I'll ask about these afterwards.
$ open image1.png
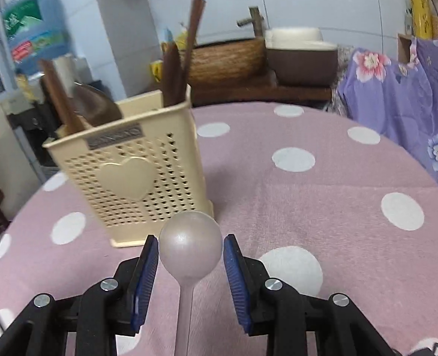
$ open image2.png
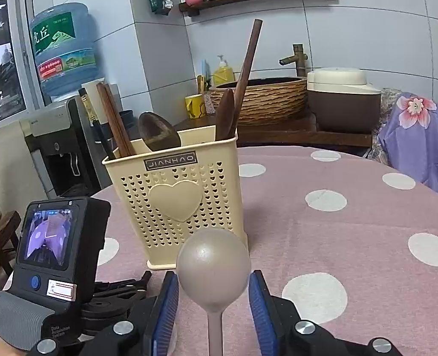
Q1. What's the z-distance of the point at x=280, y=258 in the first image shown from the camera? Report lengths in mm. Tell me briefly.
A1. Its depth is about 220 millimetres.

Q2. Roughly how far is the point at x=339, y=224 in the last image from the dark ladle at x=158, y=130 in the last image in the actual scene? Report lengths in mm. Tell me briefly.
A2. About 272 millimetres.

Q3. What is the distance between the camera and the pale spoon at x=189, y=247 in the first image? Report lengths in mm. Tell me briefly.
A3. The camera is 124 millimetres from the pale spoon at x=189, y=247 in the first image.

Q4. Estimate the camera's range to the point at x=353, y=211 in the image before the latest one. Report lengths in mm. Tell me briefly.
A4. That's 248 millimetres.

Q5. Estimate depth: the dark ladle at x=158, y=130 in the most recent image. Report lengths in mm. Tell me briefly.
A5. 235 millimetres.

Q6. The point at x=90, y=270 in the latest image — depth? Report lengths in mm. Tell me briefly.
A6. The camera is 160 millimetres from the point at x=90, y=270 in the latest image.

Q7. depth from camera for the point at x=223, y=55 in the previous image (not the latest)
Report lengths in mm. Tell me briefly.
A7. It's roughly 685 millimetres from the lens.

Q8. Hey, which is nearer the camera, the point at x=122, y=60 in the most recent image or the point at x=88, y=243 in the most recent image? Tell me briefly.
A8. The point at x=88, y=243 in the most recent image is nearer the lens.

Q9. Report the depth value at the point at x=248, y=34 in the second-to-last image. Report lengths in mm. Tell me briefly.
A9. Looks like 965 millimetres.

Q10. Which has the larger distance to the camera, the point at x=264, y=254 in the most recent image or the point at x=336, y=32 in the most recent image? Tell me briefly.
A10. The point at x=336, y=32 in the most recent image, I'd say.

